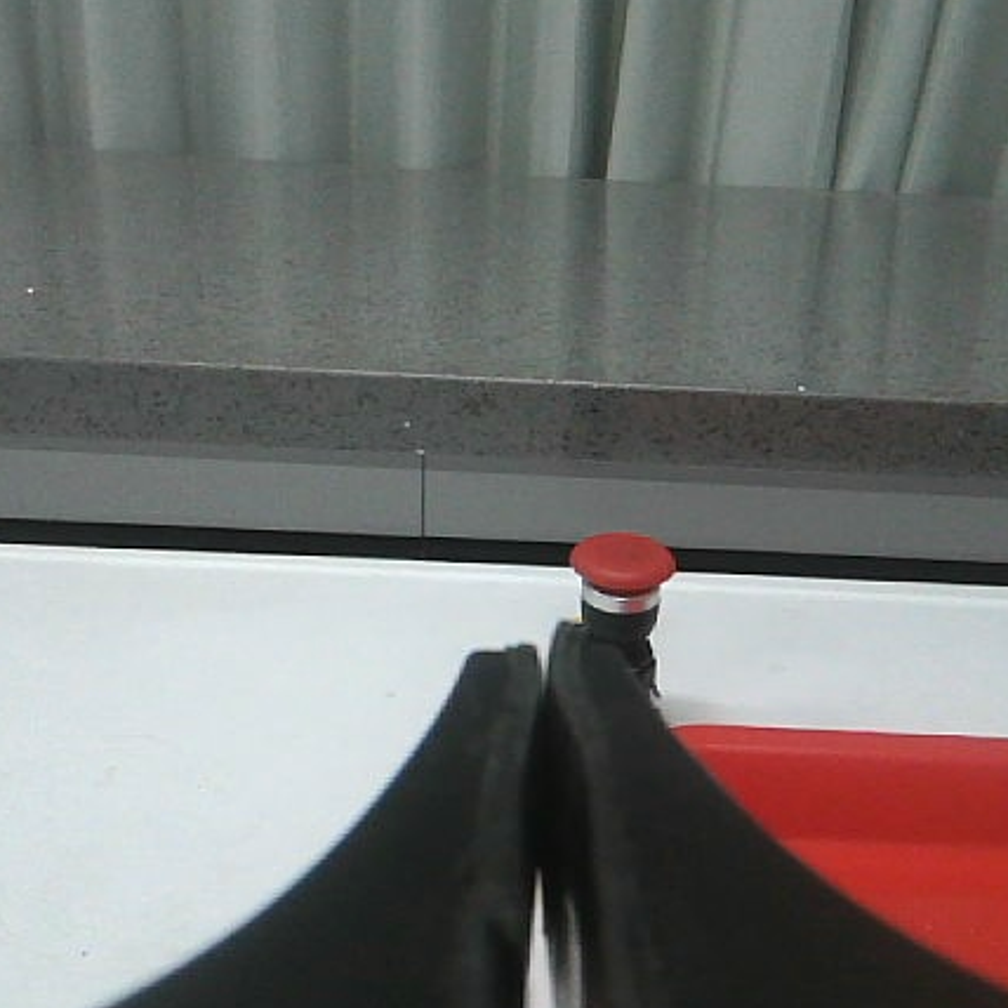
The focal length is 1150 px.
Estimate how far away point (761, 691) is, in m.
0.480
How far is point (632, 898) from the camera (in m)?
0.070
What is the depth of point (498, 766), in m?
0.093
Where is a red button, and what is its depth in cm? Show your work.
Position in the image: (618, 561)
Endpoints: (571, 564), (674, 564)
Size in the image = 674 - 571 = 103 px
Real size: about 3.7 cm
Distance = focal length * real size / size in the image = 1150 * 3.7 / 103 = 41.3 cm
